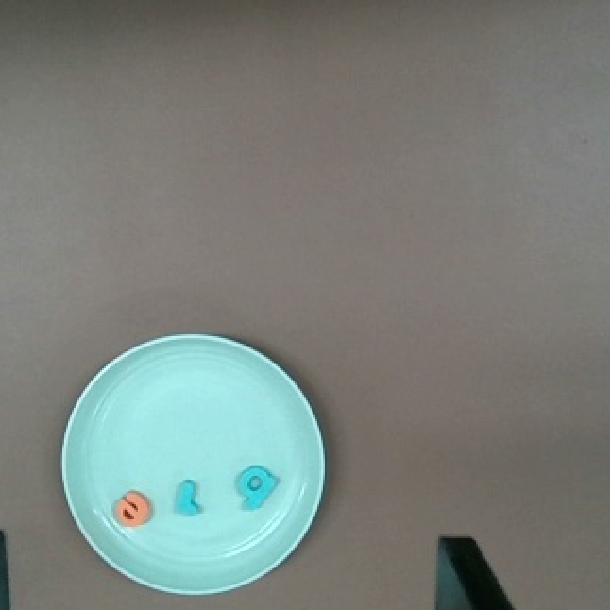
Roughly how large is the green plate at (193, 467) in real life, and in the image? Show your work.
Actual size: about 19.7 cm
Edge pixels: (63, 464), (323, 464)
Apparent size = 323 - 63 = 260 px
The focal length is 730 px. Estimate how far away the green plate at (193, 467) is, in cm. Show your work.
Depth = focal length * actual size / apparent size = 730 * 19.7 / 260 = 55.3 cm
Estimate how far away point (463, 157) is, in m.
0.563
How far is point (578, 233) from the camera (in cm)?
56.2
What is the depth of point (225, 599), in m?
0.578
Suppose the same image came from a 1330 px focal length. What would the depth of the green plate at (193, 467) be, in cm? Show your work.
Depth = focal length * actual size / apparent size = 1330 * 19.7 / 260 = 100.8 cm
